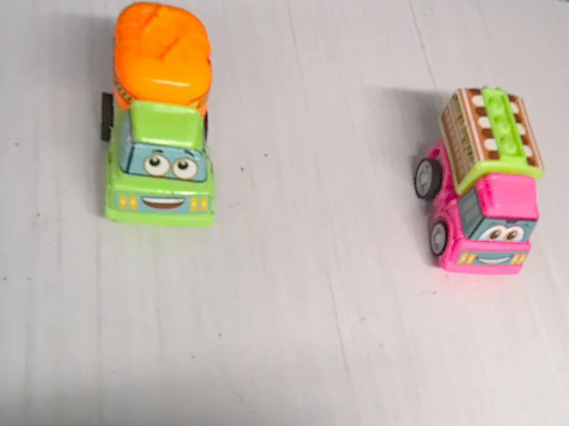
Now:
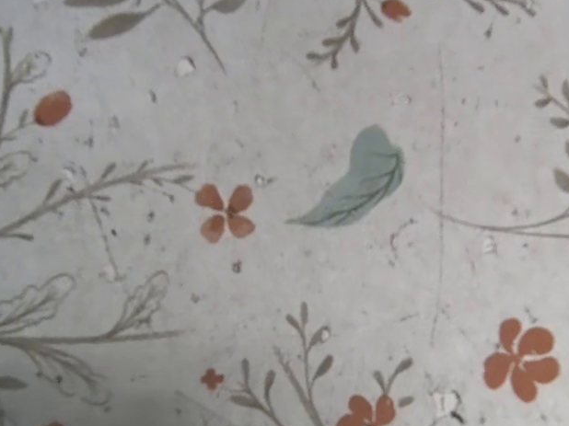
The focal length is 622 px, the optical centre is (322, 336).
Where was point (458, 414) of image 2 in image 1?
out of view
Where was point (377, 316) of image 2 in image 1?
out of view
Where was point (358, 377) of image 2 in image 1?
out of view
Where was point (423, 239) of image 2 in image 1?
out of view
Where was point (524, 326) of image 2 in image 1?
out of view
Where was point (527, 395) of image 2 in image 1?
out of view
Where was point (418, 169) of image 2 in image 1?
out of view
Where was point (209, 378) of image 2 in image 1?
out of view
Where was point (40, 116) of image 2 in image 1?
out of view
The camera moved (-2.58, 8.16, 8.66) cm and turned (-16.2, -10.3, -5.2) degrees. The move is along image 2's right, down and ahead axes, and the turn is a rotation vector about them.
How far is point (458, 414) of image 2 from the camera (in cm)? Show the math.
Match in image 1: out of view, so can't triangulate
Estimated depth ≈ 12.8 cm
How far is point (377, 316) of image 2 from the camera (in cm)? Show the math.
Match in image 1: out of view, so can't triangulate
Estimated depth ≈ 12.8 cm
